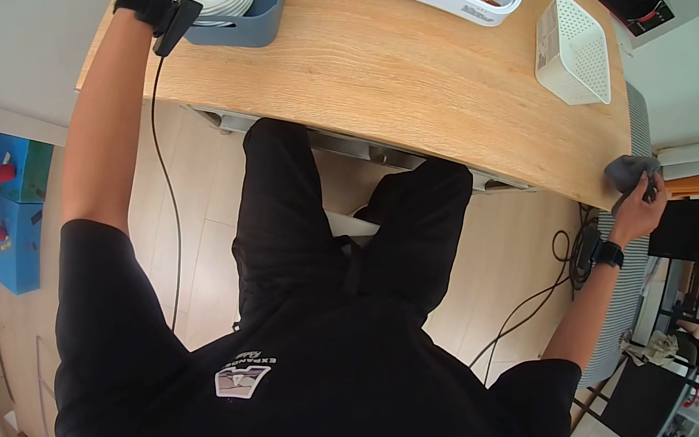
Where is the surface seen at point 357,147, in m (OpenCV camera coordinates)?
(0.029, -0.241, 1.035)

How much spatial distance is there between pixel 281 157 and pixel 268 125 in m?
0.079

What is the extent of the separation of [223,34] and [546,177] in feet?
1.908

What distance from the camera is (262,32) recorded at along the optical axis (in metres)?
0.381

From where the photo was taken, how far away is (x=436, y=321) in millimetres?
1171

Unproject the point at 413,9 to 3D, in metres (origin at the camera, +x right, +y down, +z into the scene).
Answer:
(0.121, -0.340, 0.419)

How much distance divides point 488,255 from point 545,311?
1.818 feet

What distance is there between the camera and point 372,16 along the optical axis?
40.9cm

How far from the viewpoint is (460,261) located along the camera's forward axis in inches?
46.63

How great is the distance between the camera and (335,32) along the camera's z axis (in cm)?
40.2

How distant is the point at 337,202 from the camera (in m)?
1.238

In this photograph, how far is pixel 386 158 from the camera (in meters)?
1.048

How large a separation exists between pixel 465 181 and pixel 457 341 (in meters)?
0.763

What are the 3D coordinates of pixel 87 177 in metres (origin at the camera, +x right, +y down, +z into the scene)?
(-0.213, -0.029, 0.184)

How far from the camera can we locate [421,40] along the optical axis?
0.421 metres

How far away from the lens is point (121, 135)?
0.667 ft
